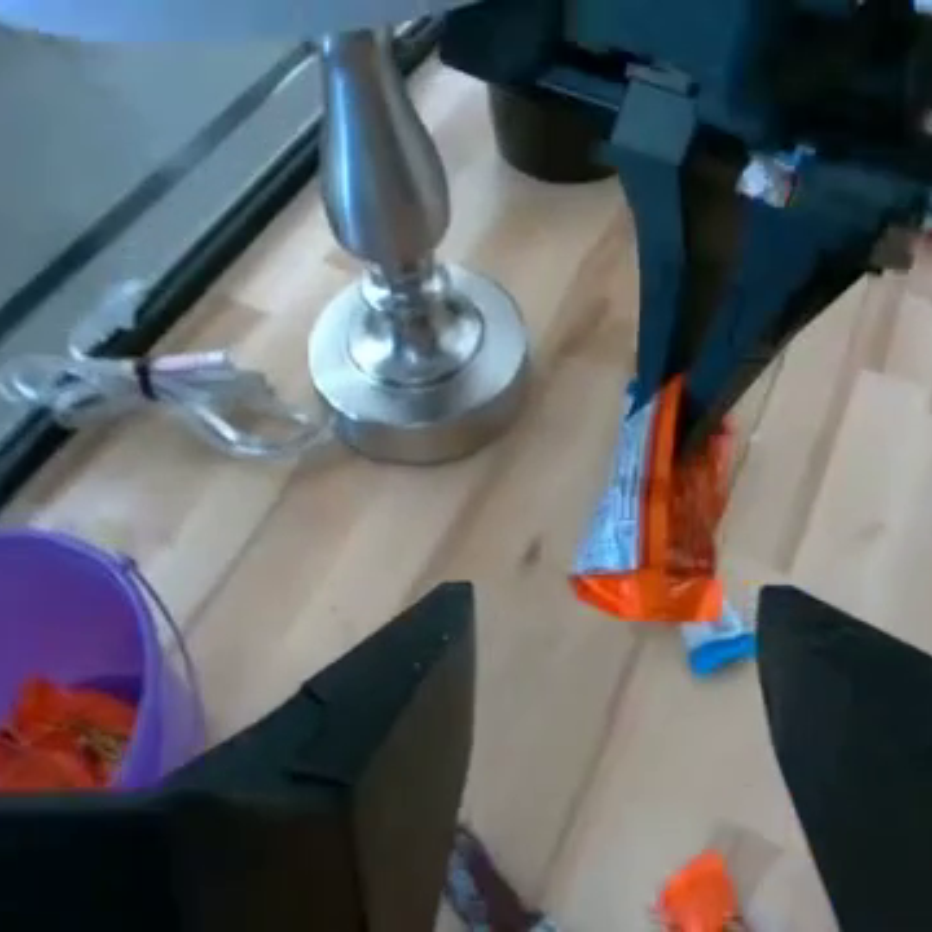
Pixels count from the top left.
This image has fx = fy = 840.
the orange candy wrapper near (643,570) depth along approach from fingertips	8.3 centimetres.
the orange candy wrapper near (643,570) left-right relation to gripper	Right.
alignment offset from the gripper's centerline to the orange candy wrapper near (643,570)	Right 1.3 centimetres; down 3.4 centimetres.
